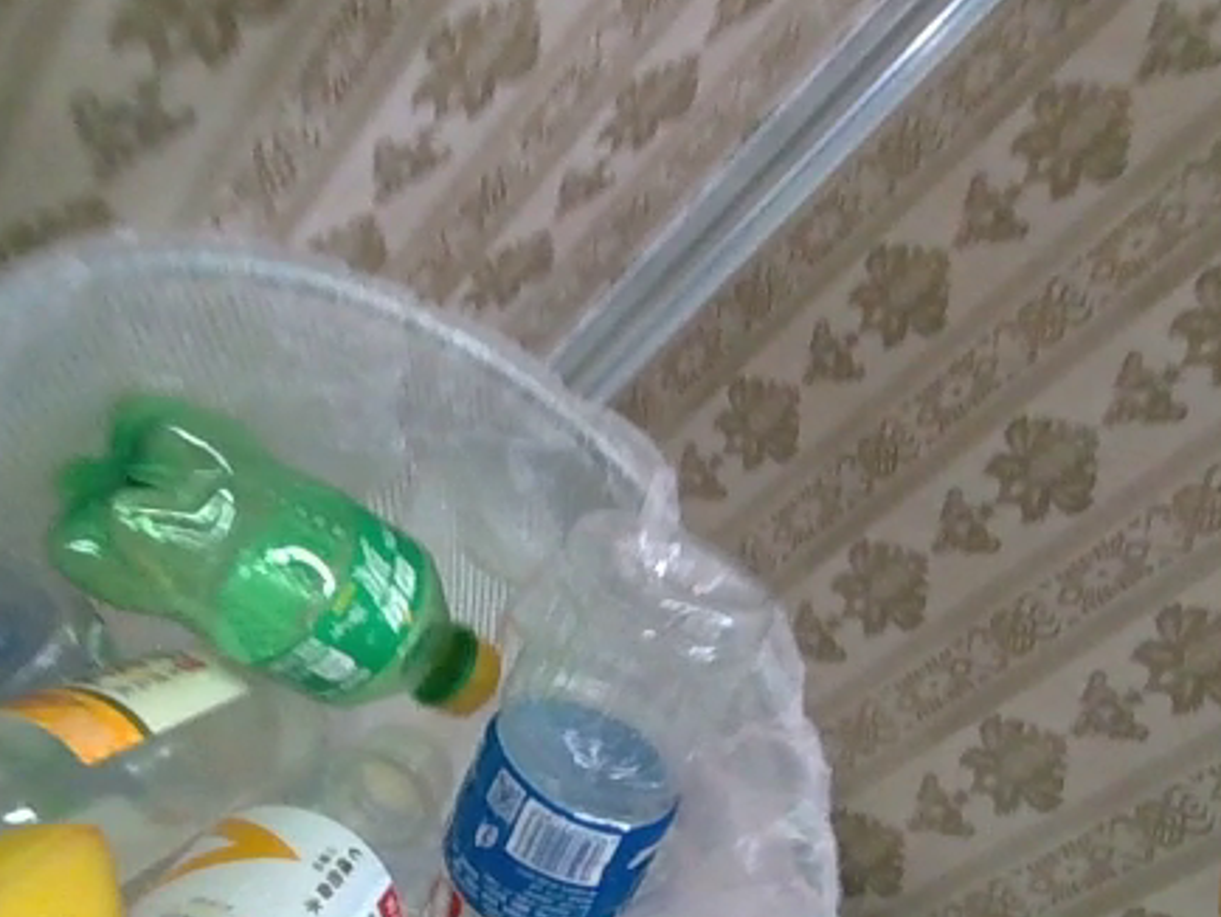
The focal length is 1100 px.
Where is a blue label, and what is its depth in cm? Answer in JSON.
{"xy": [555, 817], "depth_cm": 31.0}
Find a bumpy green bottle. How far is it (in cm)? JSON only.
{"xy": [254, 563], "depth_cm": 31.1}
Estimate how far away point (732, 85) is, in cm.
62.9
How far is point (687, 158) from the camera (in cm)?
67.3
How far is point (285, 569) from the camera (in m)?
0.32
